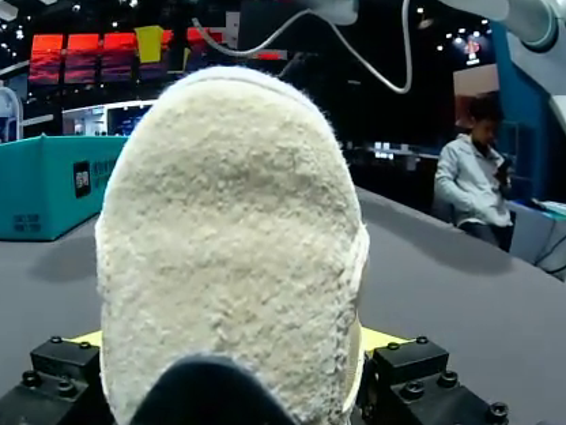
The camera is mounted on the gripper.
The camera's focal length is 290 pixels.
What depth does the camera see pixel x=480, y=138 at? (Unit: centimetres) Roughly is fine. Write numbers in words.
one hundred thirty-three centimetres
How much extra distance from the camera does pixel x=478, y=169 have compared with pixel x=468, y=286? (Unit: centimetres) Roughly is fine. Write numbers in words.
one hundred thirteen centimetres
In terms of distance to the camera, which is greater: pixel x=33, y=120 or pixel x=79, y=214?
pixel x=33, y=120
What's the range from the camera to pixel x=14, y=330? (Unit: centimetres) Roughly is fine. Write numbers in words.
twelve centimetres
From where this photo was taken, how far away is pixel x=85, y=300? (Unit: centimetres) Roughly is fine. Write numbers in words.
eighteen centimetres
